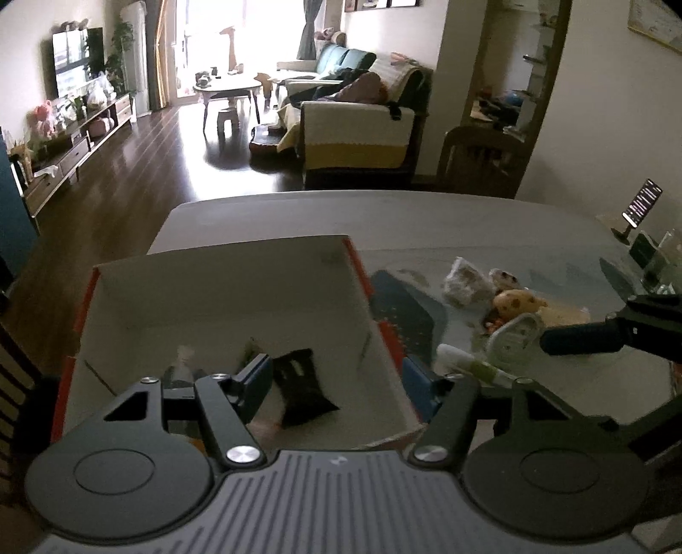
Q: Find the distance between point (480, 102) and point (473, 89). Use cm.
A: 174.1cm
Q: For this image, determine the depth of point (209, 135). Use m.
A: 2.756m
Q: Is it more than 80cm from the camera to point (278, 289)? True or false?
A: false
